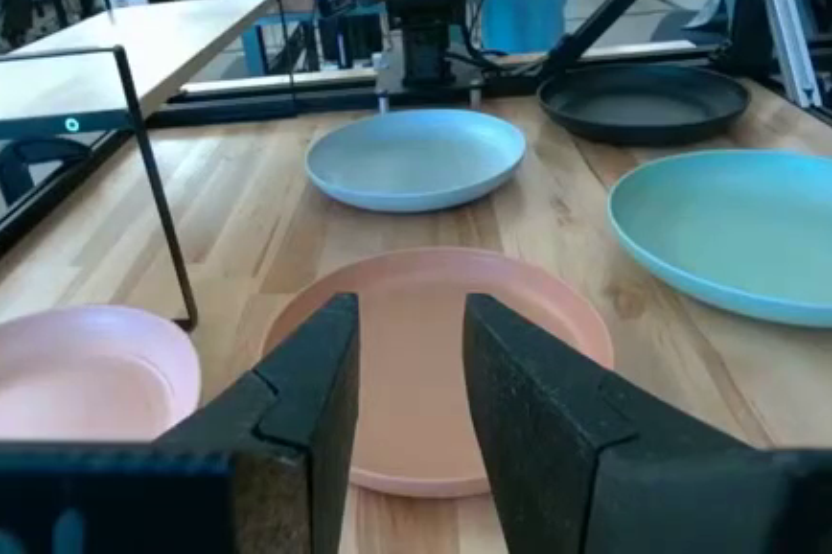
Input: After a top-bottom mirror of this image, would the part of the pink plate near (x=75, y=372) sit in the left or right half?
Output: Left.
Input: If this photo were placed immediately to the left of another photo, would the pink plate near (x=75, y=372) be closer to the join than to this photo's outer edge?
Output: No.
